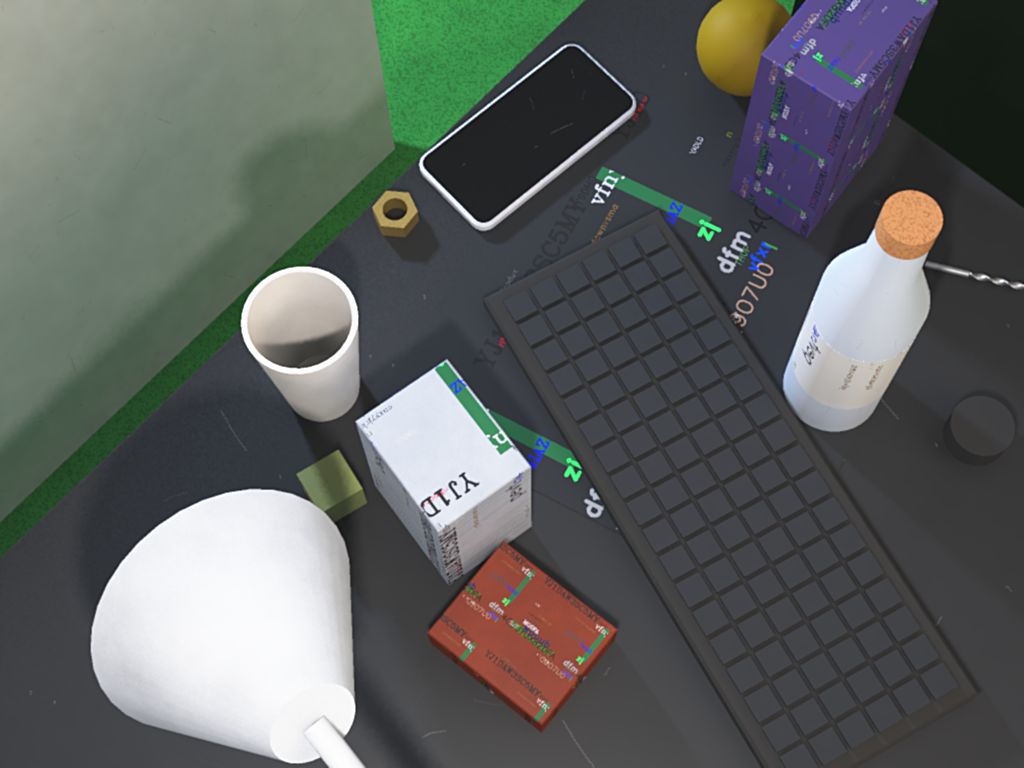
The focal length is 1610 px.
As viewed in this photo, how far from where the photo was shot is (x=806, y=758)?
90.7cm

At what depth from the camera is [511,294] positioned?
101.6 cm

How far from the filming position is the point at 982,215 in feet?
3.44

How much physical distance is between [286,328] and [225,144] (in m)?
0.65

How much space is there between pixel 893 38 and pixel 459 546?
0.38m

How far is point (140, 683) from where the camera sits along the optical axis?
0.70 m

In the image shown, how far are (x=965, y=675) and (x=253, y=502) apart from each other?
1.458 feet

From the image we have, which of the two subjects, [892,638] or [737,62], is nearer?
[892,638]

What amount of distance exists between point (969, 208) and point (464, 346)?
13.49 inches

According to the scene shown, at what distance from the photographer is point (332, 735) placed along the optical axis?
2.222 feet

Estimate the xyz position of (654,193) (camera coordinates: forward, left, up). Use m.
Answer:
(1.056, -0.094, 0.125)

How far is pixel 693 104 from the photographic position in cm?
108.1

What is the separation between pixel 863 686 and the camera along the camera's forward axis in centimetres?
92.1

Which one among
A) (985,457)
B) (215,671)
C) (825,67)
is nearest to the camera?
(215,671)

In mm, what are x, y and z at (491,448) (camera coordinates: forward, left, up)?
(869, 11, -35)

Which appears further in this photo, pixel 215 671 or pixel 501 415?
pixel 501 415

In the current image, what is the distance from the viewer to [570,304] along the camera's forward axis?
1013 millimetres
